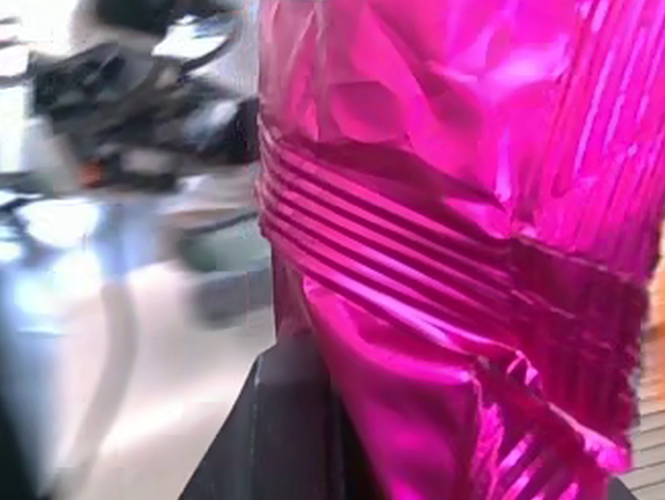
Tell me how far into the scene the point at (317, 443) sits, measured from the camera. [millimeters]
65 millimeters
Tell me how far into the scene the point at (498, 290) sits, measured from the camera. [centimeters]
6.2 centimeters
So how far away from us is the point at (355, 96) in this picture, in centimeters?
7.3 centimeters
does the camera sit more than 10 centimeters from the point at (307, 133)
nope
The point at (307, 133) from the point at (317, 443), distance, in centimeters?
3.0 centimeters
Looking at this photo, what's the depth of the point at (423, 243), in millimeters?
66 millimeters
